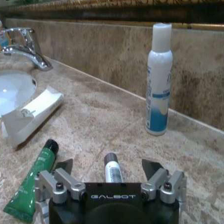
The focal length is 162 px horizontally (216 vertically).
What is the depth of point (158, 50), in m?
0.244
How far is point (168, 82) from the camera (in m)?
0.256
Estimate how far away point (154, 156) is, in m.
0.258
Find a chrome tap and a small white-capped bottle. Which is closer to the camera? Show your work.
Chrome tap: at (28, 48), depth: about 62.4 cm
Small white-capped bottle: at (158, 79), depth: about 25.5 cm
Compare the depths: 25.5 < 62.4
Closer: small white-capped bottle
